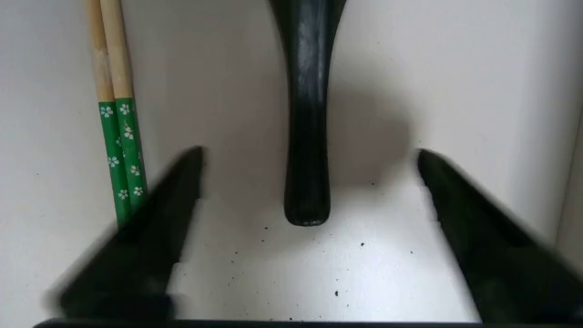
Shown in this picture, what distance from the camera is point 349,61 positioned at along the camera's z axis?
0.472ft

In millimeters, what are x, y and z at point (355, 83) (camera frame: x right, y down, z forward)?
(32, -39, 146)

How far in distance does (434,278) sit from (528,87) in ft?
0.369

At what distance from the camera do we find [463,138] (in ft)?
0.501

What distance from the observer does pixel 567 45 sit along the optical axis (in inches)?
5.53

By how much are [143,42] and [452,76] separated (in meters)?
0.150

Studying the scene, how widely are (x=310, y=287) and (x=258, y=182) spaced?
0.227ft

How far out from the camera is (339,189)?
158mm

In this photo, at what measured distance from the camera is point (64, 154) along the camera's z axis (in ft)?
0.512

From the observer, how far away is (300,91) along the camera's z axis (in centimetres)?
13.5

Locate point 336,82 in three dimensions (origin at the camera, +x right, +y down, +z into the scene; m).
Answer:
(0.023, -0.040, 0.146)

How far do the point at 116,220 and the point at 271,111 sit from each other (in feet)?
0.341

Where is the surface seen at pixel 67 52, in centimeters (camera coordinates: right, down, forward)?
(-10.7, -5.4, 14.4)

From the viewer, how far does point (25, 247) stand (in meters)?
0.162

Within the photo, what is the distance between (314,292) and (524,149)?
0.448 feet

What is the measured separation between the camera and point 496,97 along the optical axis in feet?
0.486

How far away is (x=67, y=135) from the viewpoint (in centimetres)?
15.5

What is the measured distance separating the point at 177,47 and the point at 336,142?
3.53 inches
